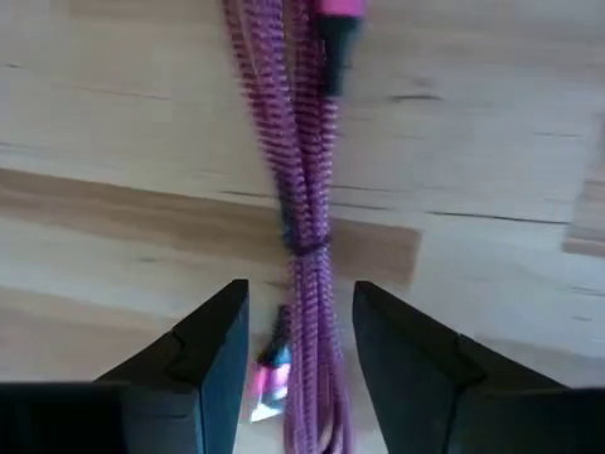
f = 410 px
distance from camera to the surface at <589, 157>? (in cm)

The camera is 11.7 cm from the surface at <589, 157>.

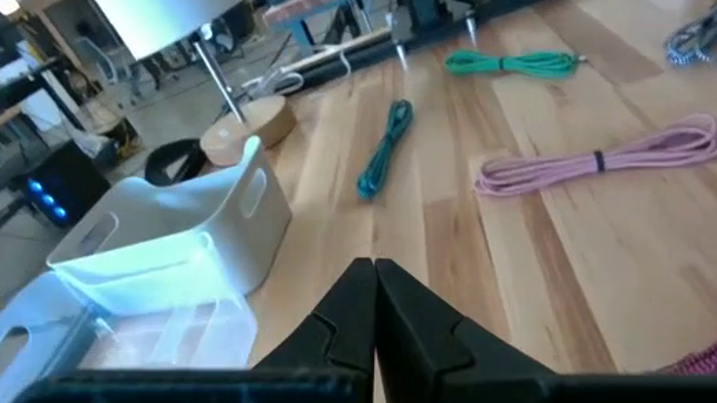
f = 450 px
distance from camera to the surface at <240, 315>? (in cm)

The camera is 35.2 cm from the surface at <240, 315>.

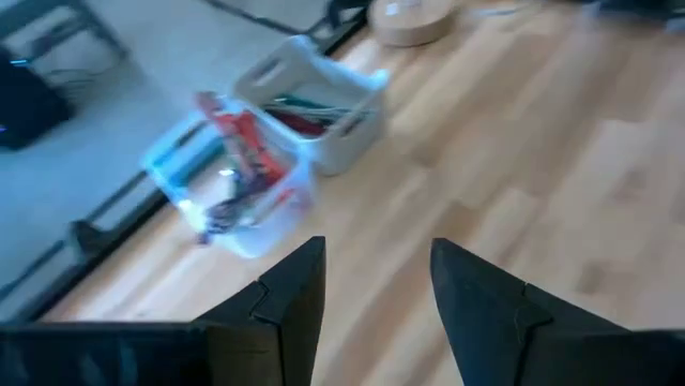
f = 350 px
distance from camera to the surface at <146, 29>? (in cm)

The camera is 274.5 cm from the surface at <146, 29>.

